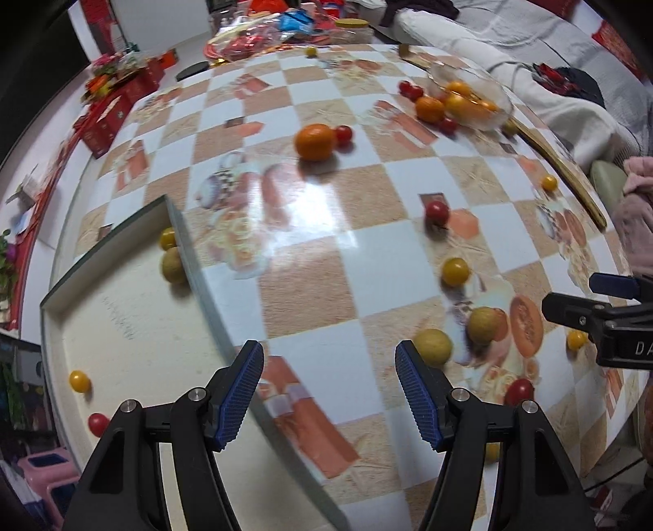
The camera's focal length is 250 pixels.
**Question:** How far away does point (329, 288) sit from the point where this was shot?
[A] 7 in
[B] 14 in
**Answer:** [A] 7 in

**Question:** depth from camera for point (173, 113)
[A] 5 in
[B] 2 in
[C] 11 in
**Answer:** [C] 11 in

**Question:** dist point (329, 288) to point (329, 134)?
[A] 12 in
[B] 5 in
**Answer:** [B] 5 in

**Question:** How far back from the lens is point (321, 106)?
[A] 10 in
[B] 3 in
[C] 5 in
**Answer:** [A] 10 in

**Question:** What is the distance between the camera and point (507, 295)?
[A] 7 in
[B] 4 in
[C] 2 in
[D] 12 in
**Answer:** [A] 7 in

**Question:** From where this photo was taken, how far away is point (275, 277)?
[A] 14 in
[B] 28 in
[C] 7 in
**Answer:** [C] 7 in

